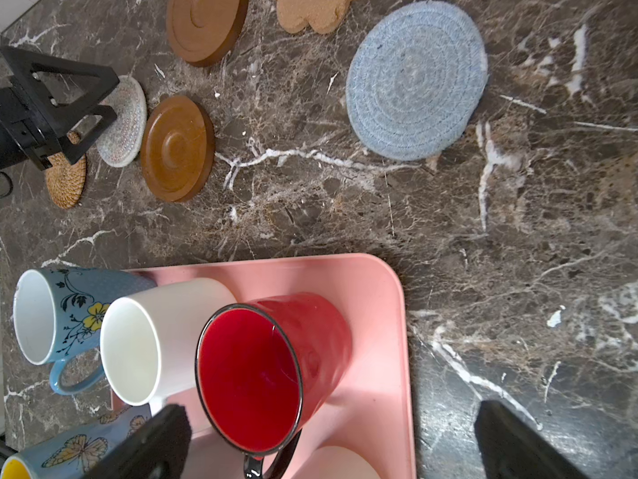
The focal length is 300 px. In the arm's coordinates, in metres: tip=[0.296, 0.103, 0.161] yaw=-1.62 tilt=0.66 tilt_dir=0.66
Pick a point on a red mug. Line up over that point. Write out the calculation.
Red mug: at (284, 375)
Where the gripper would land: (419, 321)
Error right in the picture ≈ -0.109 m
Error up in the picture ≈ -0.048 m
Picture right, in the arm's axes = (cos(yaw), sin(yaw)) = (cos(-1.62), sin(-1.62)) = (-0.049, -0.999)
Picture up, in the arm's axes = (-sin(yaw), cos(yaw)) = (0.999, -0.049)
Move = error right × picture right + error up × picture up = -0.109 × (-0.049, -0.999) + (-0.048) × (0.999, -0.049) = (-0.043, 0.111) m
New position = tip + move = (0.296, 0.103) + (-0.043, 0.111) = (0.253, 0.214) m
Length of the move = √((-0.043)² + 0.111²) = 0.119 m
Already lined up (within 0.02 m)? 0.119 ≥ 0.02, so no
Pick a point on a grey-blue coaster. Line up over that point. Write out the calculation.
Grey-blue coaster: at (418, 73)
Where the gripper would land: (419, 321)
Error right in the picture ≈ 0.002 m
Error up in the picture ≈ 0.174 m
Picture right, in the arm's axes = (cos(yaw), sin(yaw)) = (cos(-1.62), sin(-1.62)) = (-0.049, -0.999)
Picture up, in the arm's axes = (-sin(yaw), cos(yaw)) = (0.999, -0.049)
Move = error right × picture right + error up × picture up = 0.002 × (-0.049, -0.999) + 0.174 × (0.999, -0.049) = (0.174, -0.011) m
New position = tip + move = (0.296, 0.103) + (0.174, -0.011) = (0.470, 0.092) m
Length of the move = √(0.174² + (-0.011)²) = 0.174 m
Already lined up (within 0.02 m)? 0.174 ≥ 0.02, so no
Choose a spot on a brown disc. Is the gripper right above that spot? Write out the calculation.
Brown disc: at (206, 7)
Where the gripper would land: (419, 321)
Error right in the picture ≈ -0.216 m
Error up in the picture ≈ 0.291 m
Picture right, in the arm's axes = (cos(yaw), sin(yaw)) = (cos(-1.62), sin(-1.62)) = (-0.049, -0.999)
Picture up, in the arm's axes = (-sin(yaw), cos(yaw)) = (0.999, -0.049)
Move = error right × picture right + error up × picture up = -0.216 × (-0.049, -0.999) + 0.291 × (0.999, -0.049) = (0.301, 0.202) m
New position = tip + move = (0.296, 0.103) + (0.301, 0.202) = (0.597, 0.305) m
Length of the move = √(0.301² + 0.202²) = 0.362 m
Lined up (within 0.02 m)? 0.362 ≥ 0.02, so no
